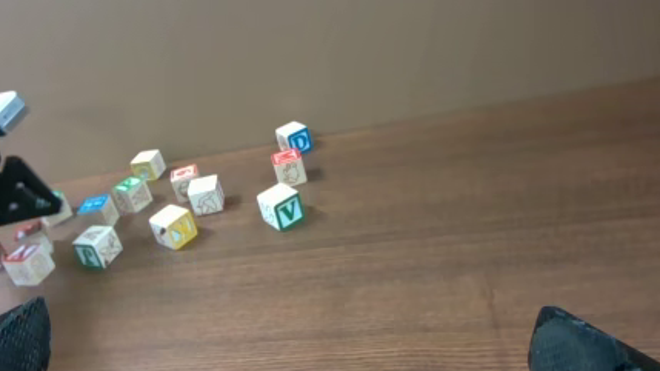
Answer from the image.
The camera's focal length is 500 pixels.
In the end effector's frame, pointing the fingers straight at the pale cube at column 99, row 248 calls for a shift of 18 cm to the left and 21 cm down.
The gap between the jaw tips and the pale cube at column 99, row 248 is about 42 cm.
